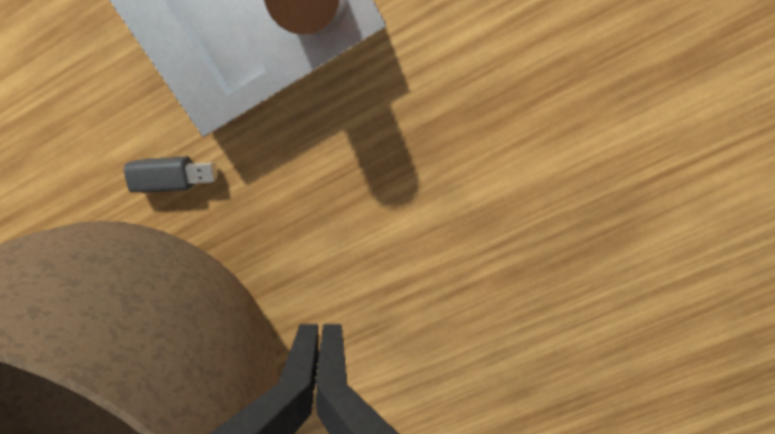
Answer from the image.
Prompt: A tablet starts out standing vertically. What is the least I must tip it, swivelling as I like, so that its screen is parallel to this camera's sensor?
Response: 70 deg

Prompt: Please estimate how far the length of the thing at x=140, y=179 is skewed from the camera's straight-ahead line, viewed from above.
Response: 88 deg

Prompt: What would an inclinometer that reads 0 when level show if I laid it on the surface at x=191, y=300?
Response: 85 deg

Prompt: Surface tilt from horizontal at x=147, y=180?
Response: 2 deg

